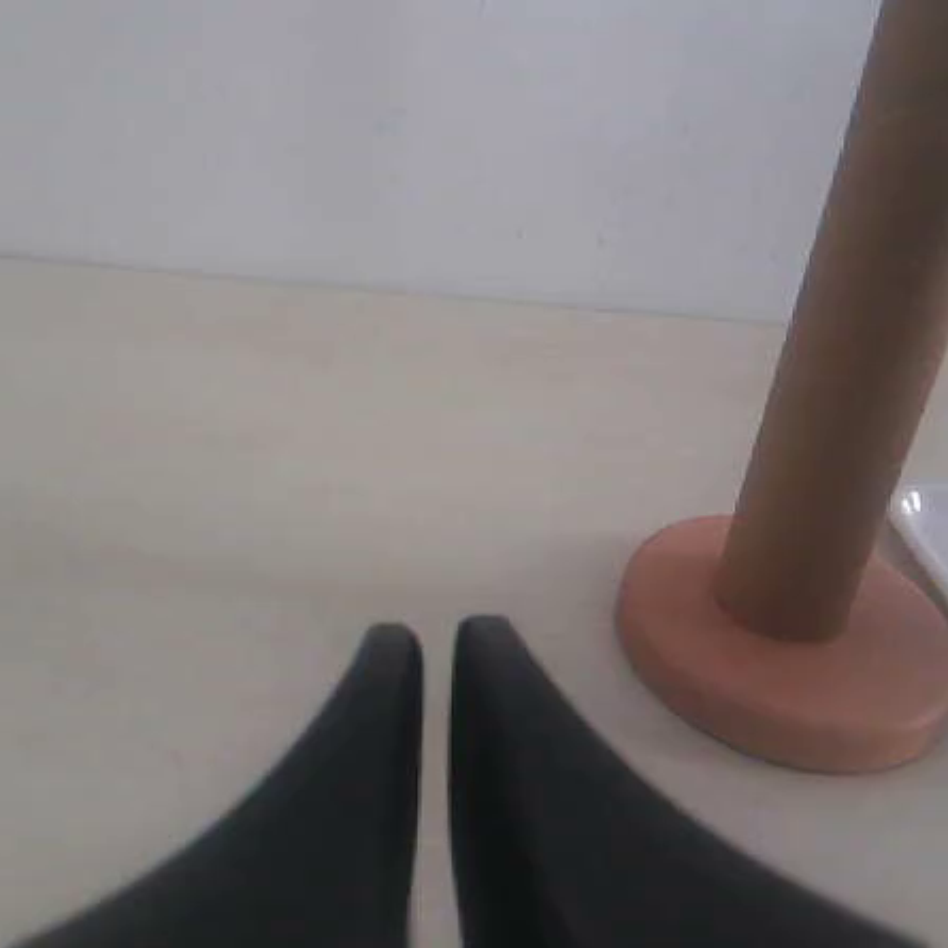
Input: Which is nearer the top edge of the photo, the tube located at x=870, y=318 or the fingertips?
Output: the tube located at x=870, y=318
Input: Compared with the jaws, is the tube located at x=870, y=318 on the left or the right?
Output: right
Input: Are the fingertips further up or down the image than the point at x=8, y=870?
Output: up
